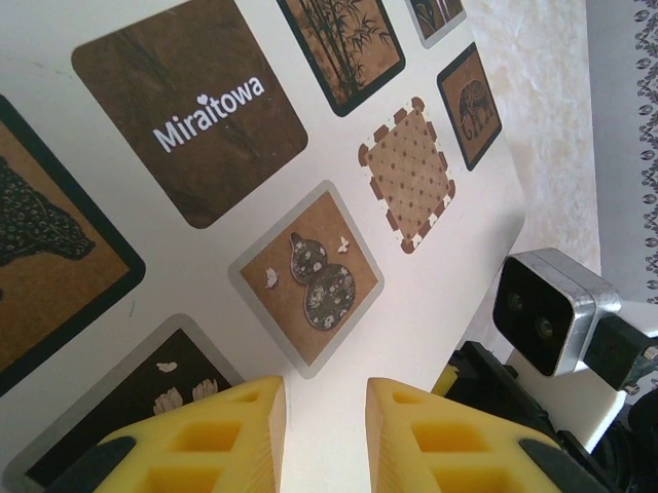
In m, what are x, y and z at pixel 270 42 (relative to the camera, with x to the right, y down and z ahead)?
(-0.012, -0.050, 0.096)

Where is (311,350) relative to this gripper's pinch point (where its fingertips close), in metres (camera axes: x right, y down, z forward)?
(-0.004, -0.008, 0.012)

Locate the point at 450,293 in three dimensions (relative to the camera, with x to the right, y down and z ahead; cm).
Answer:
(4.7, 1.6, 14.9)

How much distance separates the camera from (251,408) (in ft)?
0.242

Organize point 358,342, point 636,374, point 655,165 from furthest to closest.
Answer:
point 655,165 → point 636,374 → point 358,342

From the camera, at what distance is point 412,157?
13.3cm

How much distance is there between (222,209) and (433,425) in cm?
6.0

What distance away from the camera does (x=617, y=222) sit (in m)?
0.572

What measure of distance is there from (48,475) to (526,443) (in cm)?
7.9

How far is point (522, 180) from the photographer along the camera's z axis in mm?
384

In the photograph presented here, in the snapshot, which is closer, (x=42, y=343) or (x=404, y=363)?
(x=42, y=343)

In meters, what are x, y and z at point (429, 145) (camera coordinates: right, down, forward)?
(0.037, -0.036, 0.139)

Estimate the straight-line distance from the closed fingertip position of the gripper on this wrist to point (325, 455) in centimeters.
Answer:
2.4

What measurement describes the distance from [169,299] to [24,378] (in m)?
0.026

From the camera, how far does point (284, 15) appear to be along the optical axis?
0.099m

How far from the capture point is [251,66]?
0.093 m

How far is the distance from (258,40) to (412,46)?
0.063m

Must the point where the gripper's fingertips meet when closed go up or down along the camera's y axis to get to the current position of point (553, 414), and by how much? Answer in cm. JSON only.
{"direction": "down", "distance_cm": 4.0}

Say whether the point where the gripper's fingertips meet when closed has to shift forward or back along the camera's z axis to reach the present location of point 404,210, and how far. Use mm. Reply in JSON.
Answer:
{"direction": "forward", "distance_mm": 36}

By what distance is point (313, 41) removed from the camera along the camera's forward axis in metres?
0.106

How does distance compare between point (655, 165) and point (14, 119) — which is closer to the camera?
point (14, 119)

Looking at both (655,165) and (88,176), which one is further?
(655,165)

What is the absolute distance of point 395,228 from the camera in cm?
12.8

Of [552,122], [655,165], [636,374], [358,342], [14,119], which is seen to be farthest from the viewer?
[655,165]

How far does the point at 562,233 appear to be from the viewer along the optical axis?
452 mm

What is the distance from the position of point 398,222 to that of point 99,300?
0.087 metres

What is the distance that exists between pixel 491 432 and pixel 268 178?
69 millimetres
